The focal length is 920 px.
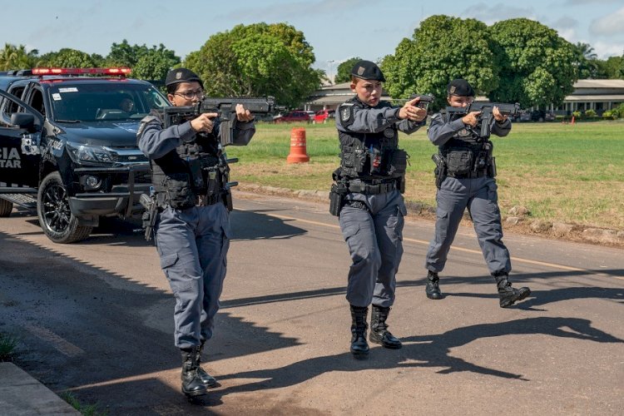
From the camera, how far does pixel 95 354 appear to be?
644 cm

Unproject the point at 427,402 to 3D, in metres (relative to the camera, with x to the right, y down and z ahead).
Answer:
(0.67, 1.13, 5.36)

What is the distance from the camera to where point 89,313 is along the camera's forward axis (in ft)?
25.2

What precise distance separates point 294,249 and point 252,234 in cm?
129

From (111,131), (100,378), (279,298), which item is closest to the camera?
(100,378)

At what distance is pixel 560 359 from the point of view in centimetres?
626

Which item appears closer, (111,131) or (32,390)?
(32,390)

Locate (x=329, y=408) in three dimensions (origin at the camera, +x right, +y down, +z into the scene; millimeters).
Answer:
(102, 1143, 5262)

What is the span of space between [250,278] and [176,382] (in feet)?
11.2

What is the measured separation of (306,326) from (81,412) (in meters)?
2.55

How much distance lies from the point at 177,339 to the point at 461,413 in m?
1.71

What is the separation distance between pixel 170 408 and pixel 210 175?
141 cm

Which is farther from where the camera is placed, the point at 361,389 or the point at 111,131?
the point at 111,131

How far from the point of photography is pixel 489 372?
5965 millimetres

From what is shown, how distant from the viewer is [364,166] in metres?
6.34

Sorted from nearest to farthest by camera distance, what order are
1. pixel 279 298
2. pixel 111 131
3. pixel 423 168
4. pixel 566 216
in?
1. pixel 279 298
2. pixel 111 131
3. pixel 566 216
4. pixel 423 168

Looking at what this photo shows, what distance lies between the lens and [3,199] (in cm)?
1327

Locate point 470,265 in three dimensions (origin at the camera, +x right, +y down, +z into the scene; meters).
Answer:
(1.71, 0.62, 9.93)

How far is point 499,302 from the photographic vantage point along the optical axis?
26.3 feet

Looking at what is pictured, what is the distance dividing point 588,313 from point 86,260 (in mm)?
5415

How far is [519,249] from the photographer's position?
1119cm

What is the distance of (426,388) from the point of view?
5.61 meters

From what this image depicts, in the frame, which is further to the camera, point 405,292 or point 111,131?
point 111,131
